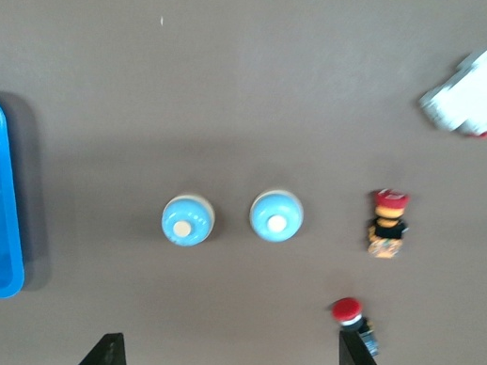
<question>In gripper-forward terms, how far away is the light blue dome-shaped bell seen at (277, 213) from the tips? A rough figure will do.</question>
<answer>Approx. 0.25 m.</answer>
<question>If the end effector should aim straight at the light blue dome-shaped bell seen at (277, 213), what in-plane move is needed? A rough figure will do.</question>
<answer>Right by 0.04 m; up by 0.02 m.</answer>
